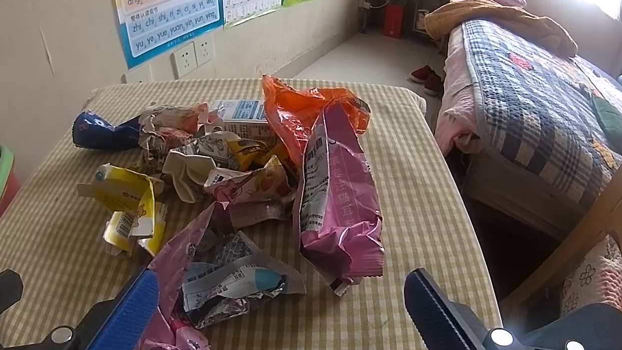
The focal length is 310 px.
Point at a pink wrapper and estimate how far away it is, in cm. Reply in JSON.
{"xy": [337, 207], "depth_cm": 20.3}
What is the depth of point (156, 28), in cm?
69.9
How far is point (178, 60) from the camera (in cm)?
82.4
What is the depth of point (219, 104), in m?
0.35
